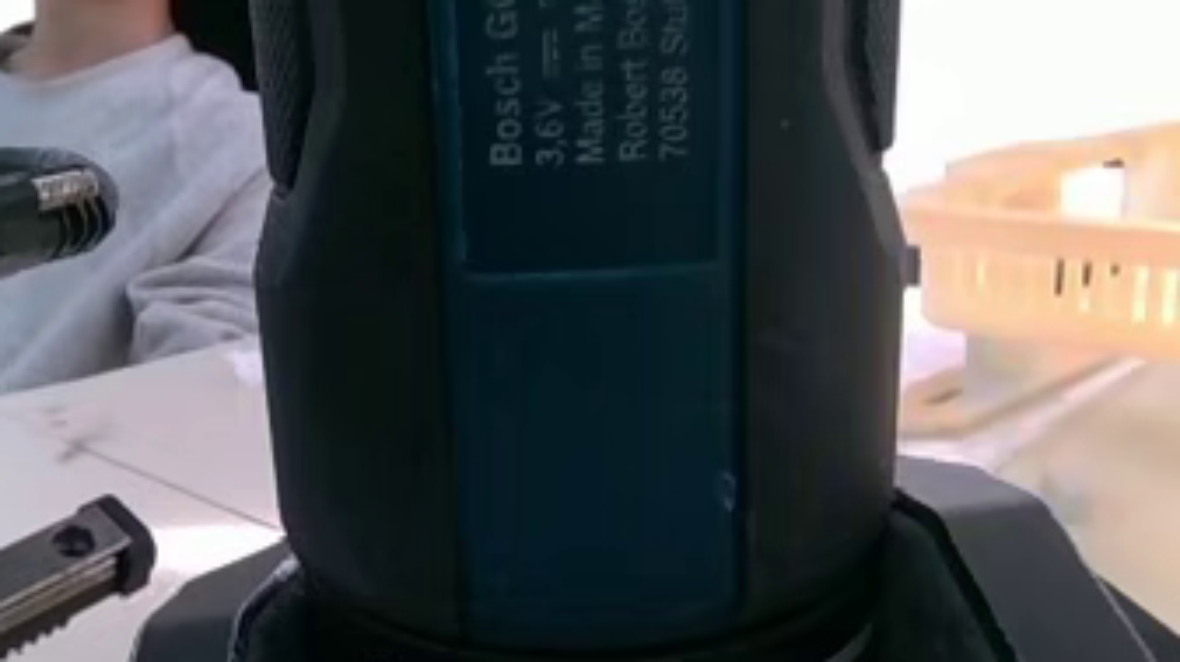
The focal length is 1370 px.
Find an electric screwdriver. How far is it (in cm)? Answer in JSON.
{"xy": [579, 64], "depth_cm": 6.4}
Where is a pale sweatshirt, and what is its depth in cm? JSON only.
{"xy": [166, 117], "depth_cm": 94.9}
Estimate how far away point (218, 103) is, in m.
0.96
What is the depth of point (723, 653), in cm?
7.5
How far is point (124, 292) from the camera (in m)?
0.89
